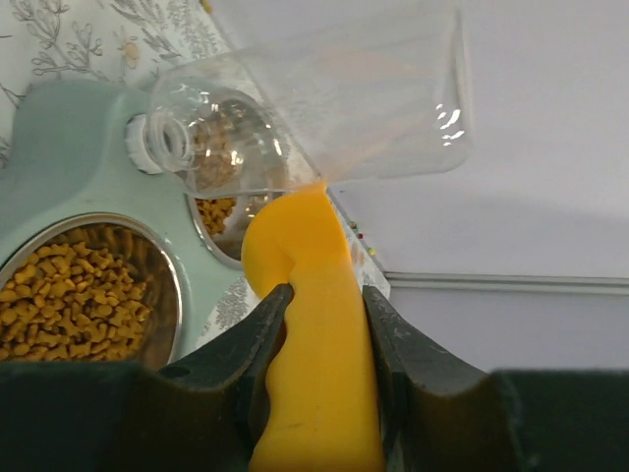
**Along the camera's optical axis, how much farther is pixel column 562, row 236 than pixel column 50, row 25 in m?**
Pixel column 562, row 236 is 0.421 m farther back.

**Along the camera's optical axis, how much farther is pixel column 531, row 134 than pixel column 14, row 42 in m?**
Pixel column 531, row 134 is 0.237 m farther back.

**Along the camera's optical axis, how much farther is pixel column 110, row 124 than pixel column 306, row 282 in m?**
Pixel column 110, row 124 is 0.077 m farther back.

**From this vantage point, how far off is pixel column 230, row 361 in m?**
Close to 0.081 m.

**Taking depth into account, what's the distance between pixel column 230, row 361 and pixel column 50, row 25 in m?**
Around 0.252 m, point to point.

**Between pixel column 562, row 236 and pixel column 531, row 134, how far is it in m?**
Around 0.281 m, point to point.

